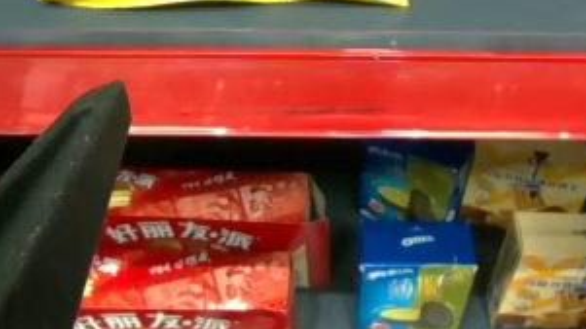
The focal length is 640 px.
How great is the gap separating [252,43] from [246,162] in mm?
352

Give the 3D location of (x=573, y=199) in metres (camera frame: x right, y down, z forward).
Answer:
(0.264, 0.033, 0.587)

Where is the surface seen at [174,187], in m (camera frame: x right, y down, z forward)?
(-0.105, 0.020, 0.582)

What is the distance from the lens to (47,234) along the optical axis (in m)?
0.087

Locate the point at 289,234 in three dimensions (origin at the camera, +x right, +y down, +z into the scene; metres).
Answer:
(-0.003, 0.060, 0.561)

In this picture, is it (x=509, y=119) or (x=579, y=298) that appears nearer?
(x=509, y=119)

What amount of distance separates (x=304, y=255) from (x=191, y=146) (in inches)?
6.02

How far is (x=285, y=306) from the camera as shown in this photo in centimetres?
56.3

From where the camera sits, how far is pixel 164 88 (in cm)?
29.1

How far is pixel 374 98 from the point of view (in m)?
0.285

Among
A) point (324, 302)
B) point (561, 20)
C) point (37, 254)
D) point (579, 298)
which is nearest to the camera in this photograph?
point (37, 254)

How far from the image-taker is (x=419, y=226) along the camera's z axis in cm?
52.4

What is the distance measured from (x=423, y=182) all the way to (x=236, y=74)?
1.129 ft

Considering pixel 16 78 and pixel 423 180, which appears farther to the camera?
pixel 423 180

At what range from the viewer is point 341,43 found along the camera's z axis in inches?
10.97

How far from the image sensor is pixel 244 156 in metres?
0.635

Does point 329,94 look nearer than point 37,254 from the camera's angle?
No

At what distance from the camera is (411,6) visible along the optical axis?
11.37 inches

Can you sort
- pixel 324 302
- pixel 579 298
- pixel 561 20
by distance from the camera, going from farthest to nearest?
pixel 324 302 > pixel 579 298 > pixel 561 20

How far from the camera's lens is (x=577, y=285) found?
518mm

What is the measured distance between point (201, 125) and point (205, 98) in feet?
0.044

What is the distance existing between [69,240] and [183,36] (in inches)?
7.95

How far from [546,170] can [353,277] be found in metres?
0.222
